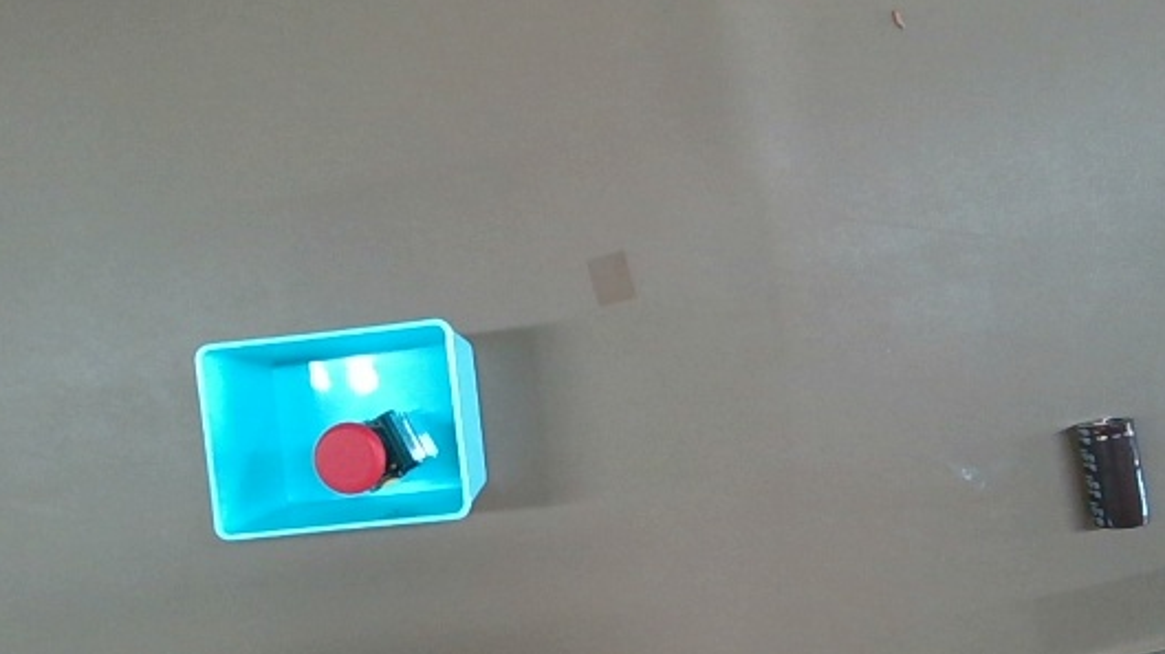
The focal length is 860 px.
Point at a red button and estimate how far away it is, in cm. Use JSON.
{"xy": [351, 454], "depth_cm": 45.3}
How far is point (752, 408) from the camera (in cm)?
52.1
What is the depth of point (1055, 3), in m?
0.503
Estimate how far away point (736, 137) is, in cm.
51.6
